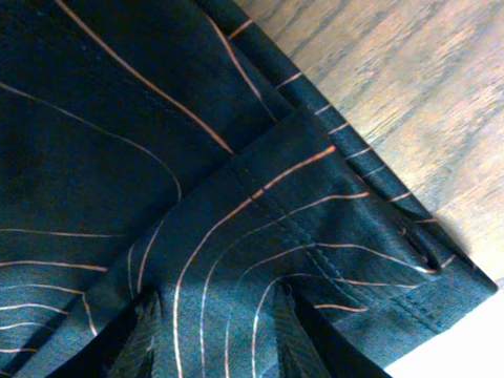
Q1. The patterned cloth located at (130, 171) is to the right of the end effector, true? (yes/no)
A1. No.

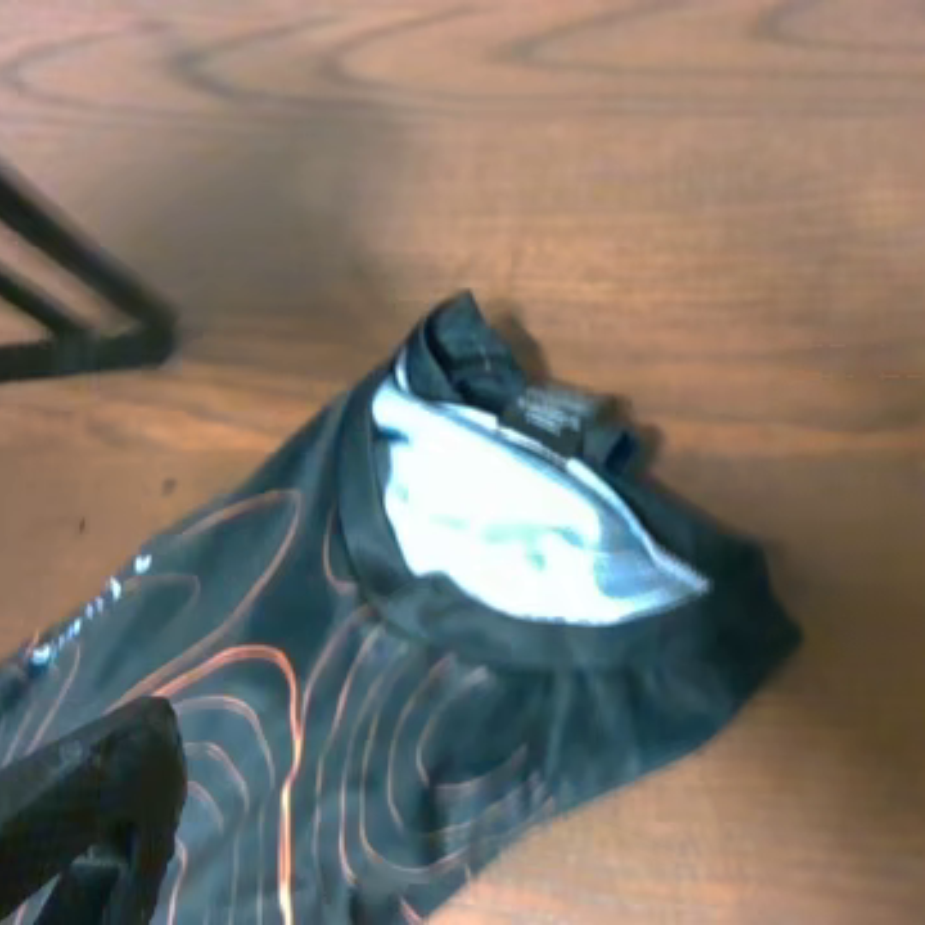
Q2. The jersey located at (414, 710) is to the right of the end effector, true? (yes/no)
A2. No.

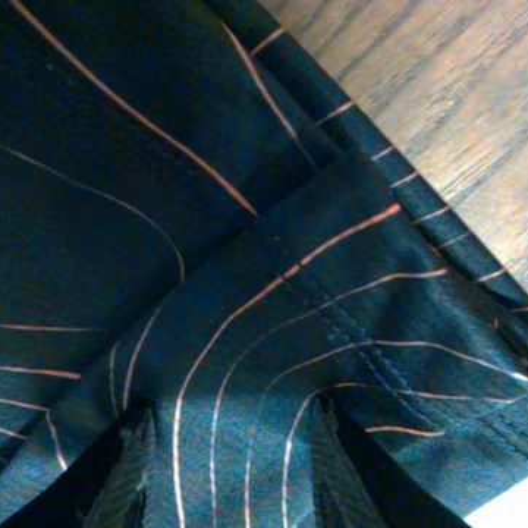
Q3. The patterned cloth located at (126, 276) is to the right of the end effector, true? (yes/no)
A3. No.

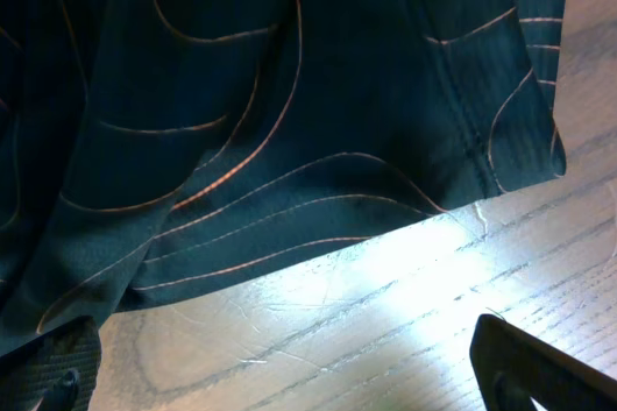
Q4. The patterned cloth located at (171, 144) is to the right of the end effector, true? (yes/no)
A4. No.

